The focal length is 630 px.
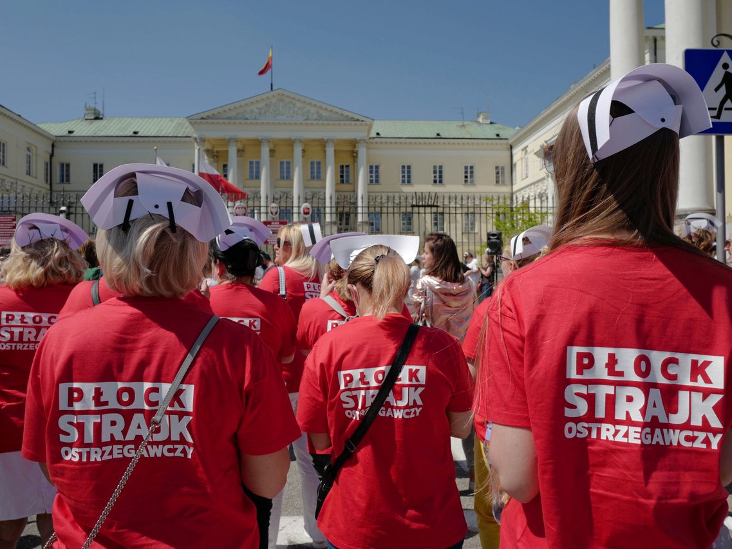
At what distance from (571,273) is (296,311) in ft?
14.5

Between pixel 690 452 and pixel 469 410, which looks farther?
pixel 469 410

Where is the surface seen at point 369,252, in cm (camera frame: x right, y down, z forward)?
(2, -11, 314)

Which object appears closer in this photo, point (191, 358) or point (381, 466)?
point (191, 358)

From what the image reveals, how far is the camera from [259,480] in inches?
80.4

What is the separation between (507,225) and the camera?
39.2m

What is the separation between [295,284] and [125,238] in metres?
3.74

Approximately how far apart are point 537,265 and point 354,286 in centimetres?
168

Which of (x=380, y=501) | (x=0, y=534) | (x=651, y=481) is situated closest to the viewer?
(x=651, y=481)

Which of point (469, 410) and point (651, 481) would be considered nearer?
point (651, 481)

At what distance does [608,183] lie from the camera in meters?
1.51

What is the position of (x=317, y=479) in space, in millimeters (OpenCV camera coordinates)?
(-347, 1461, 4484)

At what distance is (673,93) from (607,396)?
754 mm

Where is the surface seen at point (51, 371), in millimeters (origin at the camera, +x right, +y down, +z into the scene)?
(-967, 297, 1965)

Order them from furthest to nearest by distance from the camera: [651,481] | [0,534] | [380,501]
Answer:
[0,534]
[380,501]
[651,481]

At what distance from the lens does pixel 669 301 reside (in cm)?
143

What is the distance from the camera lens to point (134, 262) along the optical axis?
1957mm

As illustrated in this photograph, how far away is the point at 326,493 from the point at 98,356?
137 cm

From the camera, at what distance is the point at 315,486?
14.8 feet

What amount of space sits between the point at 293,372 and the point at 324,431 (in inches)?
84.6

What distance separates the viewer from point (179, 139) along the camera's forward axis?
62638mm

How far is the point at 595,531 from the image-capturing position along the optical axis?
4.84 feet

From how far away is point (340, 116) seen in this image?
5947 centimetres
